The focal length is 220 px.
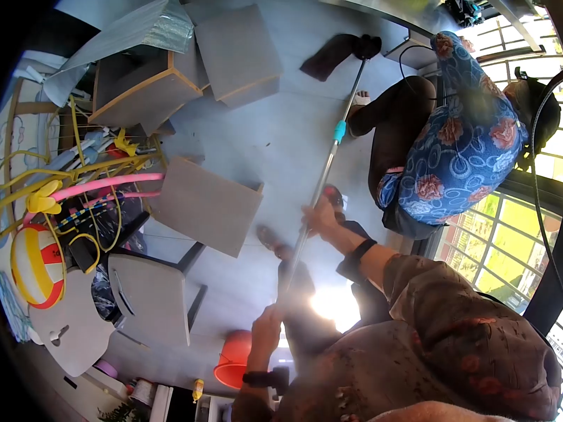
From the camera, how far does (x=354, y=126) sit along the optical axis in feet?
2.88

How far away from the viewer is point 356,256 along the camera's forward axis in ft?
1.32

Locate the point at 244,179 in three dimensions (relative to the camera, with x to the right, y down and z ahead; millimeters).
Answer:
(-177, -145, 1006)

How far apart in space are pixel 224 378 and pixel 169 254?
2.536 feet

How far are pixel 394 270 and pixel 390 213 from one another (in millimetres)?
390

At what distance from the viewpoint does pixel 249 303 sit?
1245mm

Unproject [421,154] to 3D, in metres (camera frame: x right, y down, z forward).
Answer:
(0.383, -0.162, 0.496)

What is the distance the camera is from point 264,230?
109.4 centimetres

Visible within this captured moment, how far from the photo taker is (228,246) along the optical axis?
0.75 meters

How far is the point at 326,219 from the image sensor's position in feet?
1.51

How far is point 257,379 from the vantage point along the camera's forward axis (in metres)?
0.35

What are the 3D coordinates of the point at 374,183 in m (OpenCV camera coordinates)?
(0.298, -0.091, 0.653)

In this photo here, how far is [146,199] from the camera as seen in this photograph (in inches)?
37.51

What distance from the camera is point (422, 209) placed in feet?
1.84
